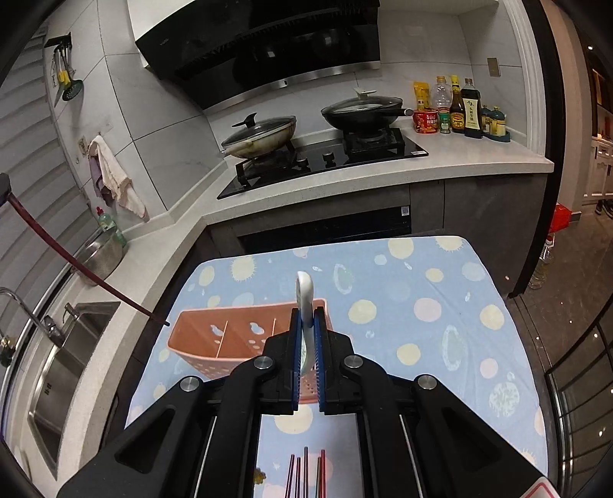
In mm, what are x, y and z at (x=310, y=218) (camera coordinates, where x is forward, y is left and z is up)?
(745, -6, 123)

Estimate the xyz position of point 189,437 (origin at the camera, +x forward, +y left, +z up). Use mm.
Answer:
(42, 30, -46)

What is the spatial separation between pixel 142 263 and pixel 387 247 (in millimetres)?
699

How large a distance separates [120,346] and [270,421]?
0.368m

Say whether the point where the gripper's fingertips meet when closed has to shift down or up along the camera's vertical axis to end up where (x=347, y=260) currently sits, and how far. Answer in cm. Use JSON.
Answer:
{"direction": "up", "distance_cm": 3.1}

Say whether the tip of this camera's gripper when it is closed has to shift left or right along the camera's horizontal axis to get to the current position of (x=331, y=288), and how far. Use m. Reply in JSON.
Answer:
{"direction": "right", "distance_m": 0.041}

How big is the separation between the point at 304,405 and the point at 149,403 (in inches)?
11.74

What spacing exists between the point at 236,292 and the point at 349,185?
0.424 m

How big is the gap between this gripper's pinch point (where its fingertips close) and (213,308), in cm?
17.3

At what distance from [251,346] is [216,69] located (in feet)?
3.577

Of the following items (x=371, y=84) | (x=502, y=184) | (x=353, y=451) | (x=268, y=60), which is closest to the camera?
(x=353, y=451)

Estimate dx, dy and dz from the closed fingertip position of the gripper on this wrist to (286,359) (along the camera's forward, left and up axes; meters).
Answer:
(-0.051, 0.009, 0.001)

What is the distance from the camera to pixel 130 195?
0.691 meters

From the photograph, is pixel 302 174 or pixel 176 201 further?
pixel 176 201

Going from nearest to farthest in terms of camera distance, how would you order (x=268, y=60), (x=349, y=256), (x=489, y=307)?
(x=489, y=307) < (x=349, y=256) < (x=268, y=60)

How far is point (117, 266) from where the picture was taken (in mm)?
683

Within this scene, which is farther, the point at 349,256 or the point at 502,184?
the point at 502,184

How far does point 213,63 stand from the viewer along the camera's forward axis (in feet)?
2.283

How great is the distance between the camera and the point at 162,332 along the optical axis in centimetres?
45.1

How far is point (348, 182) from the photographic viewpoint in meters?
0.647

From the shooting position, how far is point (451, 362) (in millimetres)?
263

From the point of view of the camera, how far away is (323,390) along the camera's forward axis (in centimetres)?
6.4

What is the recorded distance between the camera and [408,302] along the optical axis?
364 millimetres

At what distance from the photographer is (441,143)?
734 millimetres

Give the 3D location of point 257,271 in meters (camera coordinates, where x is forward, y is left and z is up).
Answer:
(0.506, 0.110, -0.031)

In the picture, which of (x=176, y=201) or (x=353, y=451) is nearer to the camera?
(x=353, y=451)

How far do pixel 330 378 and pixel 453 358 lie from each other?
0.298 meters
